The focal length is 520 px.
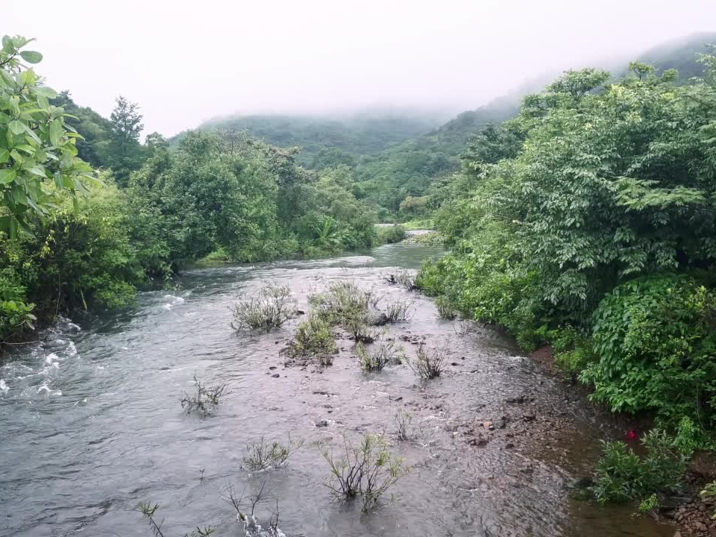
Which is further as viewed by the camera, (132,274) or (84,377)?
(132,274)

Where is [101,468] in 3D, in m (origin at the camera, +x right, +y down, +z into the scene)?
(-4.00, 3.11, 7.98)

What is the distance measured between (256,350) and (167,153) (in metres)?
24.1

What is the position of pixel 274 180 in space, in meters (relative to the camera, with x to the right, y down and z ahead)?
(-7.26, -7.61, 45.14)

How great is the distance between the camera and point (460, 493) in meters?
7.27

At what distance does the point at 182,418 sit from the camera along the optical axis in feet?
32.2

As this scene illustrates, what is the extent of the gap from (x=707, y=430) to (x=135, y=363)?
12.0 meters

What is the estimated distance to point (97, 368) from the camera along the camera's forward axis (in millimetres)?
12793

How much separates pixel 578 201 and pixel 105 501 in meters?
9.02

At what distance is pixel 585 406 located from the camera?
981 centimetres

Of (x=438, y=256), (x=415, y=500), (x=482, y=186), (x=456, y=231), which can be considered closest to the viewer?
(x=415, y=500)

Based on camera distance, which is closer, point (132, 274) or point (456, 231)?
point (132, 274)

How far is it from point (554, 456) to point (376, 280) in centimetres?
1774

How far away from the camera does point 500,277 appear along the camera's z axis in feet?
48.4

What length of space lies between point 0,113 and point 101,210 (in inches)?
667

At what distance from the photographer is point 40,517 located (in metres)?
6.68

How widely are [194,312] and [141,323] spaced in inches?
86.8

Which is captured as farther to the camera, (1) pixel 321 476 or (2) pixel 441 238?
(2) pixel 441 238

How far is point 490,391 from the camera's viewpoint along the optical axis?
10.9m

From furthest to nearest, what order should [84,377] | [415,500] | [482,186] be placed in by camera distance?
[482,186] → [84,377] → [415,500]

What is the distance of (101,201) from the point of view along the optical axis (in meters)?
19.1

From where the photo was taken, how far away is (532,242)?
1083cm

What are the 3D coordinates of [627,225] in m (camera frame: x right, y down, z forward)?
(4.74, -0.76, 9.52)
